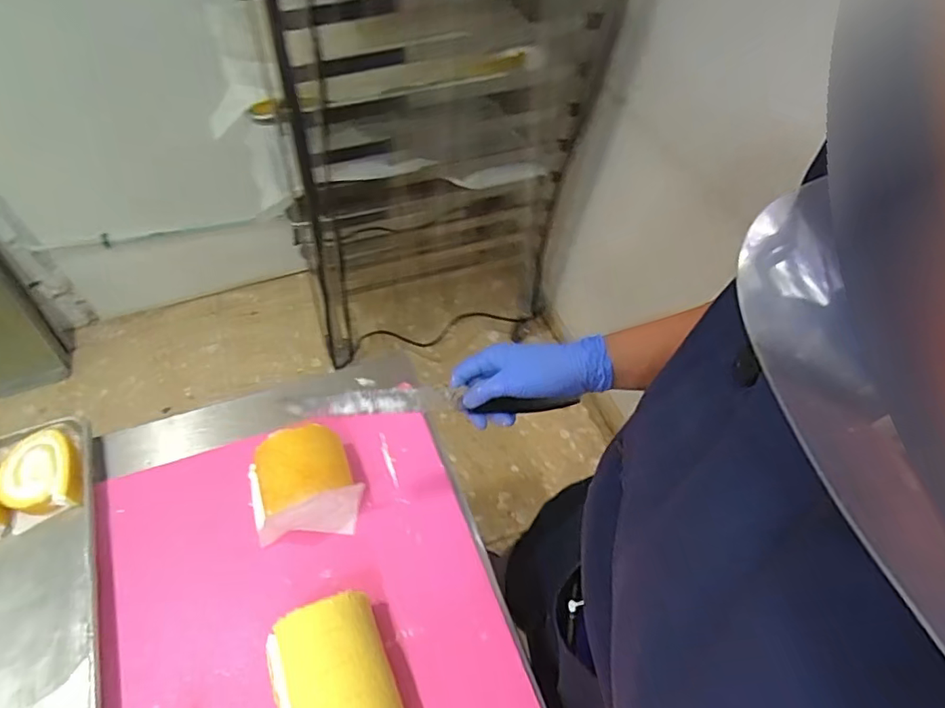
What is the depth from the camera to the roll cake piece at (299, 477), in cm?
63.5
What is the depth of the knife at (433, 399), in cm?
51.0
